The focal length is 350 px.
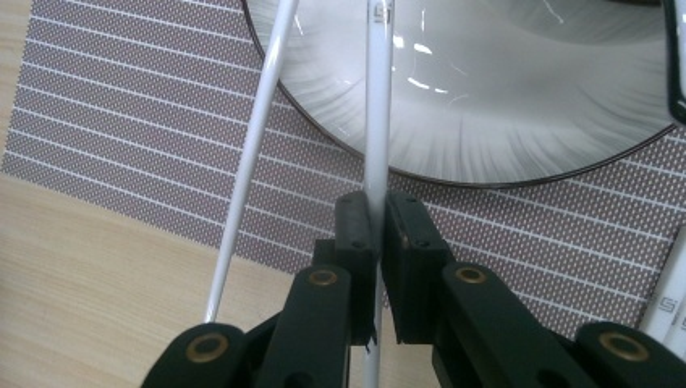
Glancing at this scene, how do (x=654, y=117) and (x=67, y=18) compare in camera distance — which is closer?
(x=654, y=117)

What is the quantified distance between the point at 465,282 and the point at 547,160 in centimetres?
7.7

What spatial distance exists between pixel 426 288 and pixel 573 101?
10.5 centimetres

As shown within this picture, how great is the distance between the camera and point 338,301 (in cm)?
6.2

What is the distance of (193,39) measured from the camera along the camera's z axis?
174 mm

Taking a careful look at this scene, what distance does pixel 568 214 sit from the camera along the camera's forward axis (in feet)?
0.47

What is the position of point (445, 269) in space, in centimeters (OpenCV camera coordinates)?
(2.1, 1.5, 7.1)

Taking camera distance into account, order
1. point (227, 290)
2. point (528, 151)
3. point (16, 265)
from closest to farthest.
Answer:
point (528, 151)
point (227, 290)
point (16, 265)

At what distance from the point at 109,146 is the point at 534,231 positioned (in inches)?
8.39

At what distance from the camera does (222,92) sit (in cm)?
17.3

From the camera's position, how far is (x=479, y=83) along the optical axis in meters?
0.14

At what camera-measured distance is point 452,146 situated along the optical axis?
0.447 feet

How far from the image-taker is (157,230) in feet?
0.60

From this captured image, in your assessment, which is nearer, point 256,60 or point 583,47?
point 583,47

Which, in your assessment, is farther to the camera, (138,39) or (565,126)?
(138,39)

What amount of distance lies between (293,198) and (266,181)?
16mm

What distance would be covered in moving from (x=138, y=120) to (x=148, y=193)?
0.04 metres

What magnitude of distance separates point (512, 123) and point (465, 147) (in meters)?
0.02

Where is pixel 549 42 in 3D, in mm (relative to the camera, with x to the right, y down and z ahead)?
(80, -58, 135)

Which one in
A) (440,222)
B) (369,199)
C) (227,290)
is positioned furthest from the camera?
(227,290)

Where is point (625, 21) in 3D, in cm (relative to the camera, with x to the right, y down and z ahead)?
(10.2, -6.2, 12.6)

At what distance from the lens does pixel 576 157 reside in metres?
0.12

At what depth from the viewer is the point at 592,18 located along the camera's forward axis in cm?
12.9
